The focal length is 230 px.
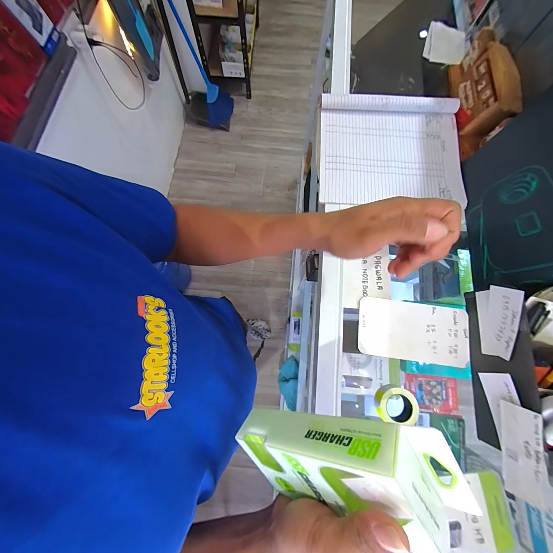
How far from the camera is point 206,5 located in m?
1.278

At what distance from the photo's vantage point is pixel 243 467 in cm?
57.4

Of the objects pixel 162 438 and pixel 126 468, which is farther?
pixel 162 438

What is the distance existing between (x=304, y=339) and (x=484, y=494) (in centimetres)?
57.2

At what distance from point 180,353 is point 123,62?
1.155 m

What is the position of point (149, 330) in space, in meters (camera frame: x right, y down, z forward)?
(-0.100, 0.042, 0.183)

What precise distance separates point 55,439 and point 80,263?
0.343 feet

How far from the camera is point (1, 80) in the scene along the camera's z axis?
549mm

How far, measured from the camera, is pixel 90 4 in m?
0.770

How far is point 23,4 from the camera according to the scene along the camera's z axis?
0.577m

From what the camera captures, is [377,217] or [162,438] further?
[377,217]

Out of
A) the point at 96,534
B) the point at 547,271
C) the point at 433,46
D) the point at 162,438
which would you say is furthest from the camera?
the point at 433,46

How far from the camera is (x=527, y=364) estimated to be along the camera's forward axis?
10.40 inches

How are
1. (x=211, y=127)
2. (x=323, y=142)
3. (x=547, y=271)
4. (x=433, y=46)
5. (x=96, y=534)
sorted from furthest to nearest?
(x=211, y=127)
(x=433, y=46)
(x=323, y=142)
(x=547, y=271)
(x=96, y=534)

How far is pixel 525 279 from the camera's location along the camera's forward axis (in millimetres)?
289

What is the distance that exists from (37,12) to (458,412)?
4.763 feet

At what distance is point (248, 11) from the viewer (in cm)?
160.4

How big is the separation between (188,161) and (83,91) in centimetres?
73.1

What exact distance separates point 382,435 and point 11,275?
24.1 centimetres

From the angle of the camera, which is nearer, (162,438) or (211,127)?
(162,438)

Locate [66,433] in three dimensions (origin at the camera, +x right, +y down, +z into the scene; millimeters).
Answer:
(-115, 86, 127)

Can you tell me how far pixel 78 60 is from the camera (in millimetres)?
795

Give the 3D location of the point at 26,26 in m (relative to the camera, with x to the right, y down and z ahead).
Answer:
(-0.642, -0.642, 0.597)
